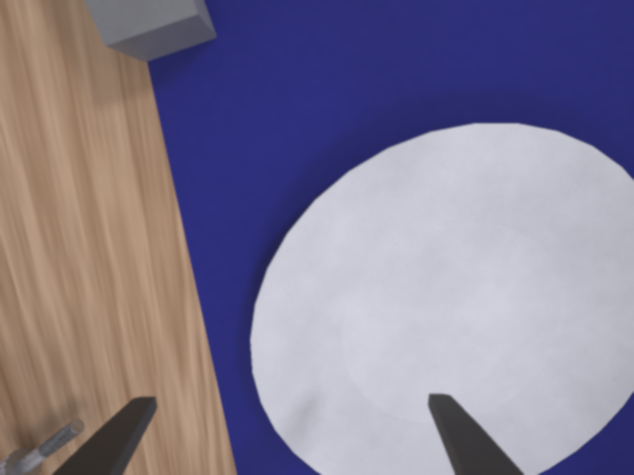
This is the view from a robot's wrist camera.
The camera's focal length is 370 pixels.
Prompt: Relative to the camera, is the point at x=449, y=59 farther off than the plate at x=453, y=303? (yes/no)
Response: No.

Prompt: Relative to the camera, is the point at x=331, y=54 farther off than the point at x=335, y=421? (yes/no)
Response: No.

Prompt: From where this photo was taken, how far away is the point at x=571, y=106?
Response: Its depth is about 17.1 cm.

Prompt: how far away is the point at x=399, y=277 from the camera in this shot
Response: Roughly 18.5 cm.

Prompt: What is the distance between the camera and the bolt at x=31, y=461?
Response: 19.0 cm or so.

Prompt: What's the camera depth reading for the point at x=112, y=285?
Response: It's about 17.9 cm away.

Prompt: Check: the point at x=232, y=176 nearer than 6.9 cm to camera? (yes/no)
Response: No.

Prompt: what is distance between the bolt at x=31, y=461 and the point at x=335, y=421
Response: Roughly 15.8 cm in a straight line.

